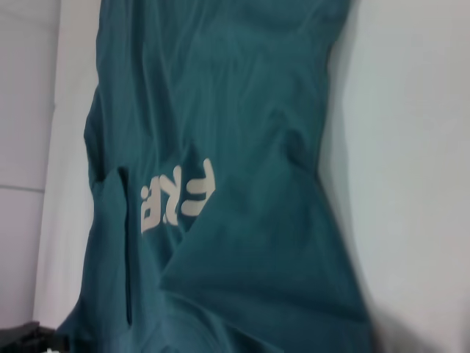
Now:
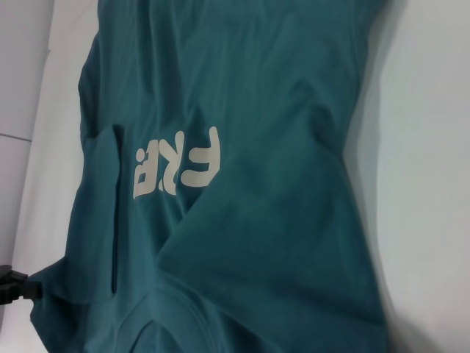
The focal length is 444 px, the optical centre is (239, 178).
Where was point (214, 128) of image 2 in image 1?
[207, 159]
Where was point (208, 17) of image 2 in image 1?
[194, 61]
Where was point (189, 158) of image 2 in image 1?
[187, 189]
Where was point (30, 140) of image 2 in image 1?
[43, 191]
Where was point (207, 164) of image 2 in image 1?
[204, 193]
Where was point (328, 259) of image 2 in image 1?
[313, 266]
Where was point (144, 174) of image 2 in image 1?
[149, 209]
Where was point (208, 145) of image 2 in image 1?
[204, 176]
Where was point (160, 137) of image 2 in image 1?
[160, 173]
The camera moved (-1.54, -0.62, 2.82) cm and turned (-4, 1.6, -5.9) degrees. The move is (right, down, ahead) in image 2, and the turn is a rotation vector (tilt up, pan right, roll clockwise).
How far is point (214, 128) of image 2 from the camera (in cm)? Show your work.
In image 1: (207, 159)
Lens distortion: small
Without the rotation = (207, 159) rotated by (4, -1.6, 5.9) degrees = (198, 124)
Disparity in x = 198 - 214 = -16 px
Pixels from centre = 198 - 239 = -41 px
Depth = (focal length * move right - pixels from centre * move ahead) / disparity = (444 * (-1.54) - (-41) * 2.82) / (-16) = (-683.76 - (-115.62)) / (-16) = -568.14 / (-16) = 35.5 cm
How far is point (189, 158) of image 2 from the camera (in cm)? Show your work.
In image 1: (187, 189)
Lens distortion: small
Without the rotation = (187, 189) rotated by (4, -1.6, 5.9) degrees = (175, 152)
Disparity in x = 175 - 189 = -14 px
Pixels from centre = 175 - 239 = -64 px
Depth = (focal length * move right - pixels from centre * move ahead) / disparity = (444 * (-1.54) - (-64) * 2.82) / (-14) = (-683.76 - (-180.48)) / (-14) = -503.28 / (-14) = 35.9 cm
